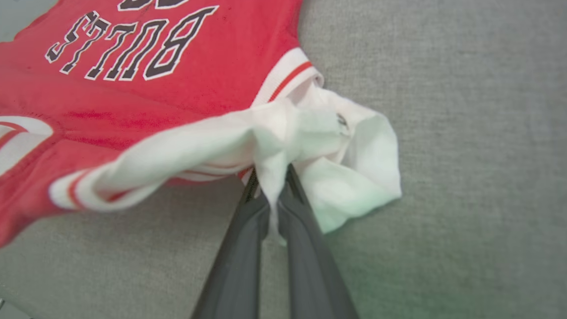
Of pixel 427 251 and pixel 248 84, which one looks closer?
pixel 427 251

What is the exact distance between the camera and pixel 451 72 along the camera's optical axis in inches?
4.66

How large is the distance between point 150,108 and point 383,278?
0.518 ft

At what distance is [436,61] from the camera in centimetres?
12.2

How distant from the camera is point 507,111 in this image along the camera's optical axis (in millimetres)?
107

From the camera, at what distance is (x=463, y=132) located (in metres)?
0.108

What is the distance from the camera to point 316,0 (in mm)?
155

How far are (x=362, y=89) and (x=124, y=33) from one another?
8.18 inches

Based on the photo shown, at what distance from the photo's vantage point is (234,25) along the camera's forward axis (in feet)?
0.535

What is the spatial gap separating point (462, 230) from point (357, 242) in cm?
4.0

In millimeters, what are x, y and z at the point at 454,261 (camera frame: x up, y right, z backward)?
(-39, 65, -94)

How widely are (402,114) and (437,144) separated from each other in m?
0.020

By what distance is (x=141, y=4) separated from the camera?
0.700ft

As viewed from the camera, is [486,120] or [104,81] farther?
[104,81]

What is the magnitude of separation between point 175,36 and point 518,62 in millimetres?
211

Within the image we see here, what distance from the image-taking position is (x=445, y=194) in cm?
10.1

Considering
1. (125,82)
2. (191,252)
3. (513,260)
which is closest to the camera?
(513,260)

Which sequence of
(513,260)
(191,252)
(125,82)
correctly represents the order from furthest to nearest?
(125,82)
(191,252)
(513,260)

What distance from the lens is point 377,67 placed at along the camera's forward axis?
0.128 metres

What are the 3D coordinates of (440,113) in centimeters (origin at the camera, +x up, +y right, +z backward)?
(2.1, 7.2, -11.2)

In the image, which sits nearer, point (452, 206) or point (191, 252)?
point (452, 206)

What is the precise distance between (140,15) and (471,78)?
25.5 cm

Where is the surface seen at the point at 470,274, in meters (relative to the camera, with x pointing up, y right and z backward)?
(-0.043, 0.070, -0.092)
